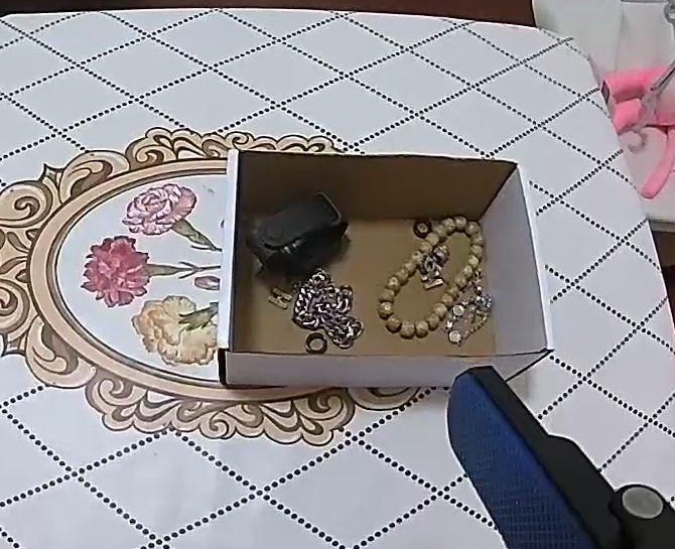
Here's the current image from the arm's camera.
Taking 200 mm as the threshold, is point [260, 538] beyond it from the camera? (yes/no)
yes
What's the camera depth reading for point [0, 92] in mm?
406 mm
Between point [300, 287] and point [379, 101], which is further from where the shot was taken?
point [379, 101]
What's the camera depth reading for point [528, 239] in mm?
348 mm
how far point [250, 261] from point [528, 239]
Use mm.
170 mm
